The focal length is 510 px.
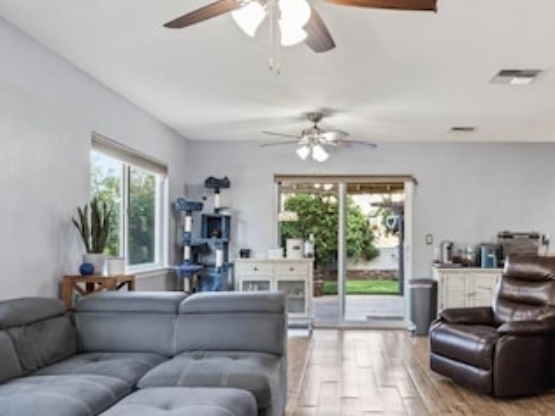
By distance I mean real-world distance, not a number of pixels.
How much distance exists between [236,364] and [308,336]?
11.8 feet

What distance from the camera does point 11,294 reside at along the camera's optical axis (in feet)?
11.3

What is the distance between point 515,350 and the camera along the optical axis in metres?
3.54

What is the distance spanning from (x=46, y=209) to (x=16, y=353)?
1.30m

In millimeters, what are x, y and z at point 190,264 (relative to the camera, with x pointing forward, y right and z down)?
(6572, -1044, 713)

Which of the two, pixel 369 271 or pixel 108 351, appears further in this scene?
pixel 369 271

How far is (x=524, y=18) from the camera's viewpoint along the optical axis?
2.96 metres

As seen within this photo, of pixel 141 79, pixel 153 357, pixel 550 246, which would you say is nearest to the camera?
pixel 153 357

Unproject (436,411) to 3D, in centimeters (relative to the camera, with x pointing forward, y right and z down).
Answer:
(333, 110, 140)

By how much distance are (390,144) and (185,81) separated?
3369mm

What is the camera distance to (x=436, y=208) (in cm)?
687

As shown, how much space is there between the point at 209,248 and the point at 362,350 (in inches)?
102

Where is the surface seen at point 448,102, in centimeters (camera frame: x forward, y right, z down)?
(488, 168, -103)

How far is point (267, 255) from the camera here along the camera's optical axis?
710 cm

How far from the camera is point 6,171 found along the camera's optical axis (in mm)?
3431

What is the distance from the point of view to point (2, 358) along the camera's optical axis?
2.67m

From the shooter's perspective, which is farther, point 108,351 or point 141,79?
point 141,79

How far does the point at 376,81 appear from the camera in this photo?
4319mm

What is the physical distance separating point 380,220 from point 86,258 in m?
4.23

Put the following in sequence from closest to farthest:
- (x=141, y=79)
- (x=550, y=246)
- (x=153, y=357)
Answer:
1. (x=153, y=357)
2. (x=141, y=79)
3. (x=550, y=246)

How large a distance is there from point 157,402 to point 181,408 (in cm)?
18

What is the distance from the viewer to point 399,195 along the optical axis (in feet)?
23.3

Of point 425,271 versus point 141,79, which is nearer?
point 141,79
